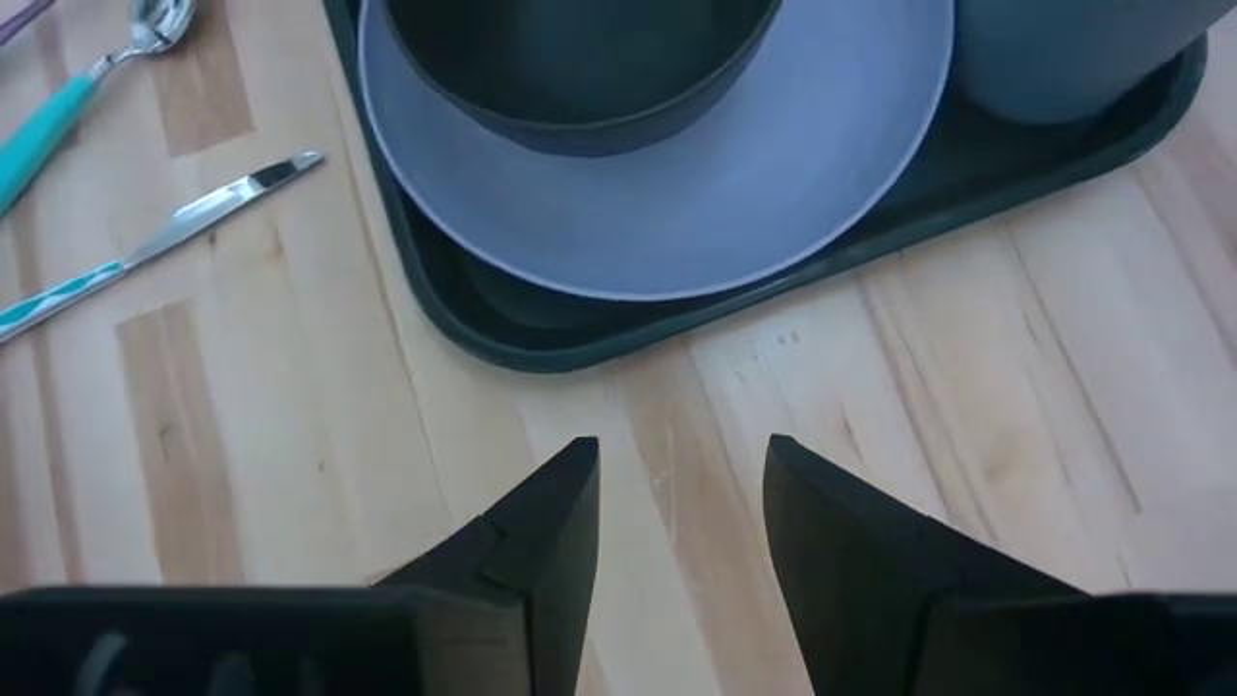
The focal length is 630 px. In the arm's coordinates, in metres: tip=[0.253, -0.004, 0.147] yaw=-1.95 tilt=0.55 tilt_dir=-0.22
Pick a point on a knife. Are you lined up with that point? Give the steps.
Knife: at (196, 219)
Spot straight below the gripper: (680, 462)
Gap right in the image ~ -0.235 m
Gap up in the image ~ 0.115 m
Image right, in the arm's axes = (cos(yaw), sin(yaw)) = (cos(-1.95), sin(-1.95)) = (-0.370, -0.929)
Image up, in the arm's axes = (-sin(yaw), cos(yaw)) = (0.929, -0.370)
Move = gap right * image right + gap up * image up = -0.235 * (-0.370, -0.929) + 0.115 * (0.929, -0.370) = (0.194, 0.176) m
Goal = tip + move = (0.253, -0.004) + (0.194, 0.176) = (0.447, 0.172) m
Length of the move = sqrt(0.194**2 + 0.176**2) = 0.262 m
Lined up (within 0.02 m)? 0.262 >= 0.02, so no
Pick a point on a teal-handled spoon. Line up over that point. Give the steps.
Teal-handled spoon: at (31, 136)
Spot straight below the gripper: (680, 462)
Gap right in the image ~ -0.321 m
Gap up in the image ~ 0.158 m
Image right, in the arm's axes = (cos(yaw), sin(yaw)) = (cos(-1.95), sin(-1.95)) = (-0.370, -0.929)
Image up, in the arm's axes = (-sin(yaw), cos(yaw)) = (0.929, -0.370)
Move = gap right * image right + gap up * image up = -0.321 * (-0.370, -0.929) + 0.158 * (0.929, -0.370) = (0.266, 0.240) m
Goal = tip + move = (0.253, -0.004) + (0.266, 0.240) = (0.519, 0.236) m
Length of the move = sqrt(0.266**2 + 0.240**2) = 0.358 m
Lined up to begin with (within 0.02 m)? 0.358 >= 0.02, so no
